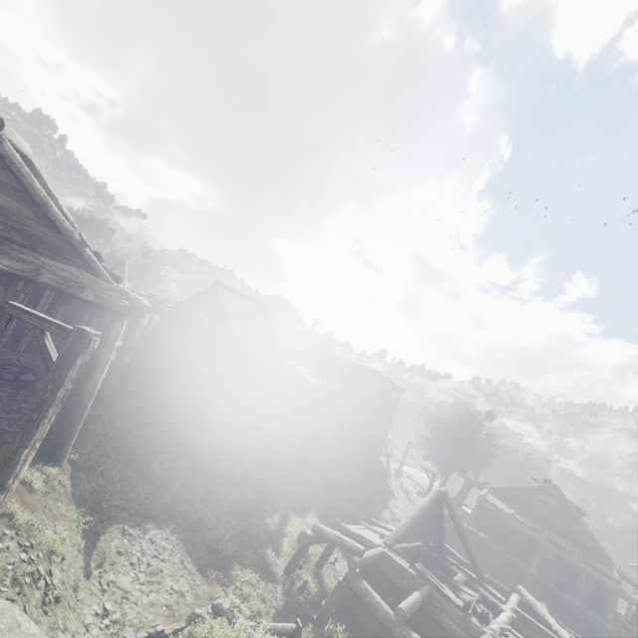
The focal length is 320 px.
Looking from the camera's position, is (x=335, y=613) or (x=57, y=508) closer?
(x=57, y=508)

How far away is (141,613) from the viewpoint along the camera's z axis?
898 cm

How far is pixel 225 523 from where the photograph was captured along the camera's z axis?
1414 centimetres

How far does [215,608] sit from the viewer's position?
6887 millimetres

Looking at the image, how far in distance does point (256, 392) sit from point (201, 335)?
5610mm

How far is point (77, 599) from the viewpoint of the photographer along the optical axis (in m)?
7.89

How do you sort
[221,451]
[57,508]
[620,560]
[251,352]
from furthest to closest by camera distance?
[620,560] → [251,352] → [221,451] → [57,508]

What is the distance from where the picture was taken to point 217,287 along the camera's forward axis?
23625 mm

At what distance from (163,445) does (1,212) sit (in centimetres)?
1288

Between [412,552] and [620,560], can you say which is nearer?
[412,552]

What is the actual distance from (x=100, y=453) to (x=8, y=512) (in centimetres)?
579

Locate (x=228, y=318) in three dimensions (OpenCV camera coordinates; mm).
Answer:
(-6156, -34, 21766)

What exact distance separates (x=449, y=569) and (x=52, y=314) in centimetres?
2056

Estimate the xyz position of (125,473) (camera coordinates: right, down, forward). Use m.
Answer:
(-8.25, 6.55, 13.57)

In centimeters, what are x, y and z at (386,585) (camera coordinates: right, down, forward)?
(281, 1113, 1331)

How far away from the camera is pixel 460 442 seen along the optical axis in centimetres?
3875

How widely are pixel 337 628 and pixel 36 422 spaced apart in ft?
41.3

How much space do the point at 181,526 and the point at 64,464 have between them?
200 inches

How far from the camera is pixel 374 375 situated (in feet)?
114

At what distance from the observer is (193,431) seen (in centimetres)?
1820

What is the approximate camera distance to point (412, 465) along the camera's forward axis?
7012 centimetres

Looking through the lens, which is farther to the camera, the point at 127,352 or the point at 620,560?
the point at 620,560

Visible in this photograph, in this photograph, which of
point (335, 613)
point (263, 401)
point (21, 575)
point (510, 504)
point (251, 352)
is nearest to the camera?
point (21, 575)
